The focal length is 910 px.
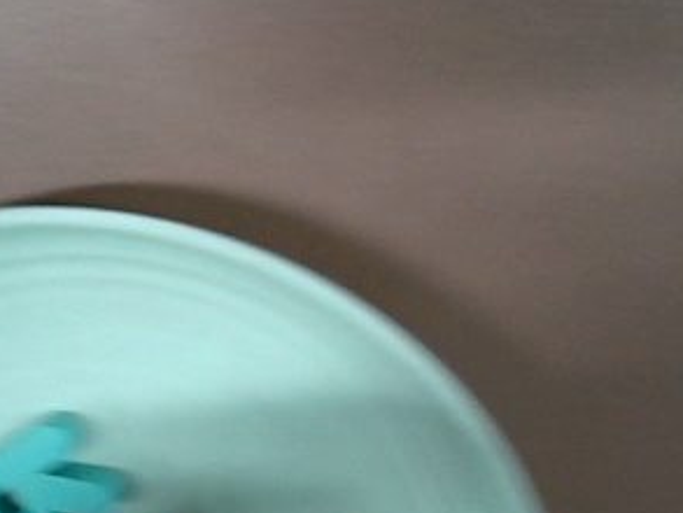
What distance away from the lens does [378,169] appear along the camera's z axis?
0.602 ft

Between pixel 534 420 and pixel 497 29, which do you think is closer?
pixel 497 29

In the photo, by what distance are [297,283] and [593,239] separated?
0.064 meters

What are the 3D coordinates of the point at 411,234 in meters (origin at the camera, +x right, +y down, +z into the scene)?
(0.014, -0.004, 0.187)

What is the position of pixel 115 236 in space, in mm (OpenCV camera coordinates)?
(-42, -4, 166)

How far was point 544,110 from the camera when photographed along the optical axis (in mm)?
181

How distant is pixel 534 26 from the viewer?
0.581 ft

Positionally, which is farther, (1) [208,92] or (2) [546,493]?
(2) [546,493]

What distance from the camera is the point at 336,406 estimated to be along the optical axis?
0.190 metres

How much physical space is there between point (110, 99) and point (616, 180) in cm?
10.0

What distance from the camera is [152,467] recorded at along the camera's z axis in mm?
196

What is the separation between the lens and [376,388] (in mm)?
183

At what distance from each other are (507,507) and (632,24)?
0.093 m

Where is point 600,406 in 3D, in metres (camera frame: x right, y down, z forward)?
(0.055, 0.033, 0.197)

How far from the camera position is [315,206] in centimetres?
18.5

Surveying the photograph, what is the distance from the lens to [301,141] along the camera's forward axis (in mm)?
182

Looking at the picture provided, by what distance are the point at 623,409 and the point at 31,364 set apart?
12.8 centimetres

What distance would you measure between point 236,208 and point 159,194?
0.052 ft

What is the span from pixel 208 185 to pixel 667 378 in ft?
0.341

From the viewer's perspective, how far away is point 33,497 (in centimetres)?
18.9

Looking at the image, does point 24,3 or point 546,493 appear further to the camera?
point 546,493
